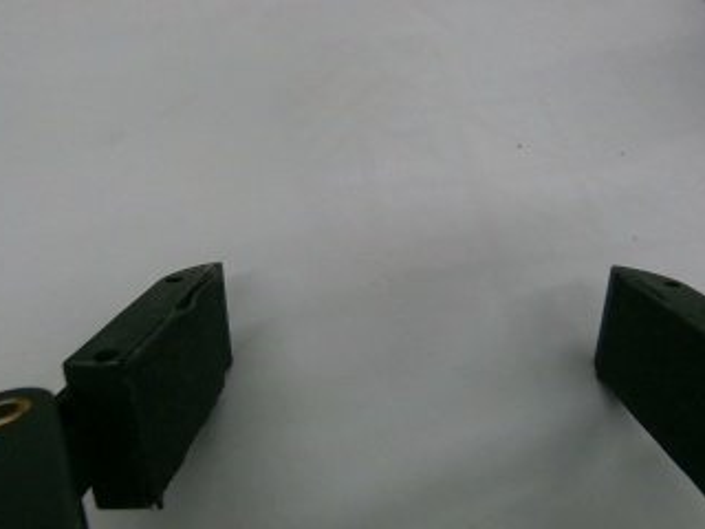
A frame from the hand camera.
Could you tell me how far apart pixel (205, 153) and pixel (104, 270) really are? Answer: 4.5 cm.
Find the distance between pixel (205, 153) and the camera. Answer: 14.5 cm.
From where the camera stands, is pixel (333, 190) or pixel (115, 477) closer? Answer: Pixel (115, 477).
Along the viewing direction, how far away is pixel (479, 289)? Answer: 12.3 cm.
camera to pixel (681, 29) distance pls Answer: 17.3 cm.
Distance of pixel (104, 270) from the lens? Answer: 12.7 cm.
